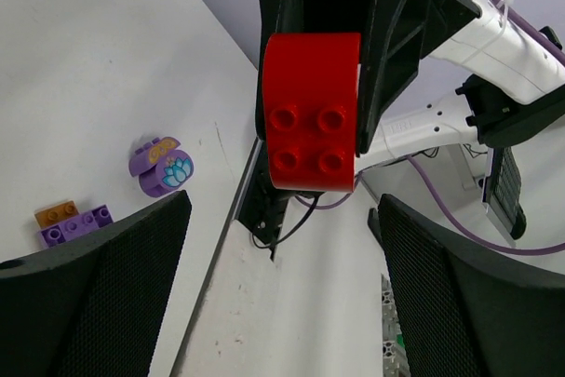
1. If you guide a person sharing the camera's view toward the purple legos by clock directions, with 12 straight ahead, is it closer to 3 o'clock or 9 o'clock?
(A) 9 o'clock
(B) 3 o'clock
A
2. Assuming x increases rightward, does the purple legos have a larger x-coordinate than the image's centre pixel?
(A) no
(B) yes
A
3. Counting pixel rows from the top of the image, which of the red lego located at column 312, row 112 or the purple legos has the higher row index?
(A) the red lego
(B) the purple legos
B
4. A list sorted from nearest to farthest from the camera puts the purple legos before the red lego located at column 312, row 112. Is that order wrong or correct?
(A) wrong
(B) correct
A
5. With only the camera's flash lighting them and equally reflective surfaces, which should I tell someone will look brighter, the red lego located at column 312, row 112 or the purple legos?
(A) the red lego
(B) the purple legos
A
